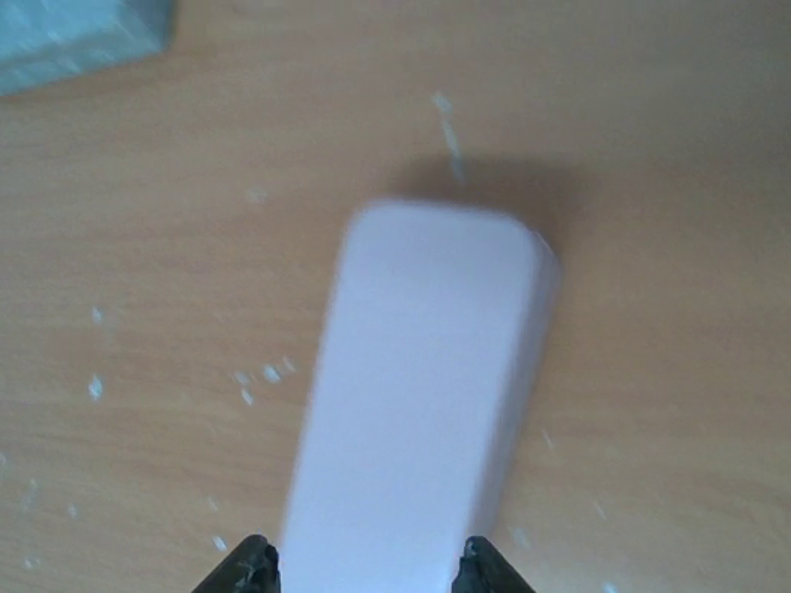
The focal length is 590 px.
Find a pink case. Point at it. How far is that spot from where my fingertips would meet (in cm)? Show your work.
Where the fingertips would meet: at (365, 557), depth ≈ 9.6 cm
Pink case: at (439, 311), depth ≈ 19.0 cm
Ahead = object depth − fingertip depth = 19.0 − 9.6 = 9.4 cm
Right of the fingertips ≈ 2.5 cm
Down from the fingertips ≈ -4.7 cm
Distance = √(ahead² + right² + down²) = √(9.4² + 2.5² + (-4.7)²) = 10.8 cm
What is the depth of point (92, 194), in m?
0.310
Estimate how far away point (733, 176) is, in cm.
17.8
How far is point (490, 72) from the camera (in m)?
0.212
